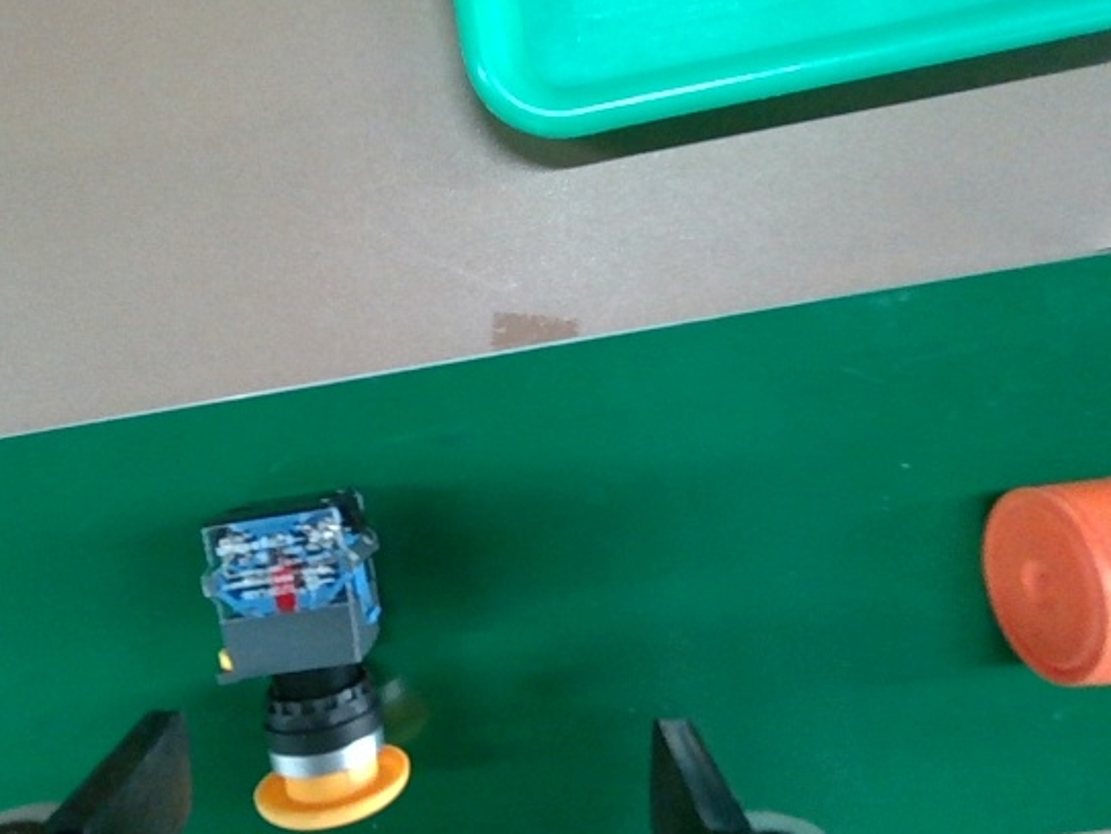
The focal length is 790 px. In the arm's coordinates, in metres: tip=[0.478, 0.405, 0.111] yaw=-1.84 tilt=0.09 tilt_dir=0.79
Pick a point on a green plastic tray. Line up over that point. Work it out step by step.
Green plastic tray: at (585, 43)
Spot straight below the gripper: (451, 654)
Offset right in the picture ~ 0.040 m
Offset up in the picture ~ 0.184 m
Picture right, in the arm's axes = (cos(yaw), sin(yaw)) = (cos(-1.84), sin(-1.84)) = (-0.266, -0.964)
Picture up, in the arm's axes = (-sin(yaw), cos(yaw)) = (0.964, -0.266)
Move = offset right * picture right + offset up * picture up = 0.040 * (-0.266, -0.964) + 0.184 * (0.964, -0.266) = (0.167, -0.088) m
New position = tip + move = (0.478, 0.405) + (0.167, -0.088) = (0.645, 0.317) m
Distance to move = sqrt(0.167**2 + (-0.088)**2) = 0.189 m
Lined up to begin with (within 0.02 m)? 0.189 >= 0.02, so no
